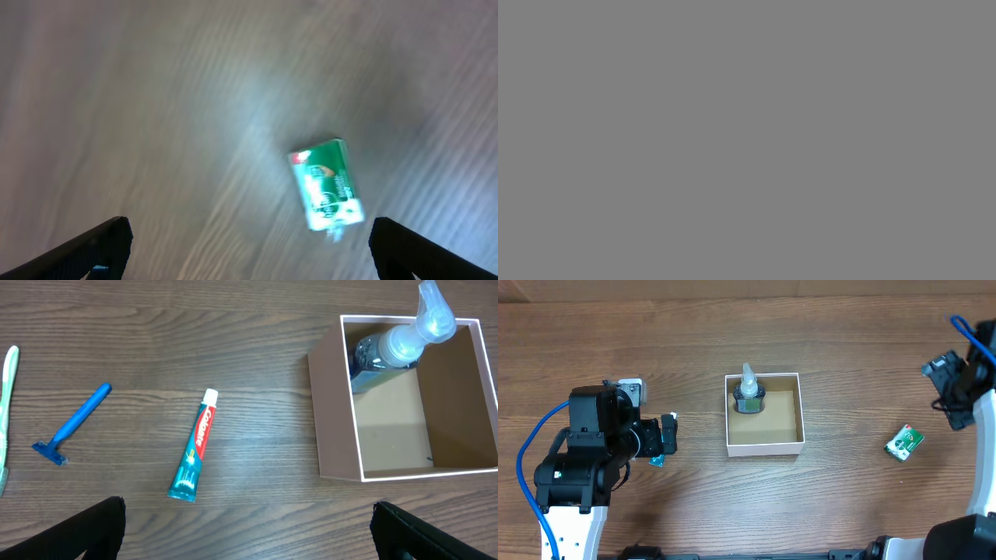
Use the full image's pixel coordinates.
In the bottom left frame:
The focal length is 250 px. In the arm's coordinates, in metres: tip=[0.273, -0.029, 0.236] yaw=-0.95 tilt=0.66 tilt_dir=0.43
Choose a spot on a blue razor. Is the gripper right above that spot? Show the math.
Blue razor: pixel (74, 426)
Where the gripper would land: (220, 481)
Offset right in the image: about -0.183 m
Offset up in the image: about 0.063 m
Image right, in the arm's axes = (cos(yaw), sin(yaw)) = (cos(-0.95), sin(-0.95)) = (0.582, -0.813)
Image up, in the arm's axes = (-sin(yaw), cos(yaw)) = (0.813, 0.582)
Move = offset right * image right + offset up * image up = -0.183 * (0.582, -0.813) + 0.063 * (0.813, 0.582) = (-0.055, 0.185) m
Goal = tip + move = (0.273, -0.029) + (-0.055, 0.185) = (0.218, 0.156) m
Distance to move = sqrt((-0.055)^2 + 0.185^2) = 0.193 m
Lined up (within 0.02 m)? 0.193 >= 0.02, so no
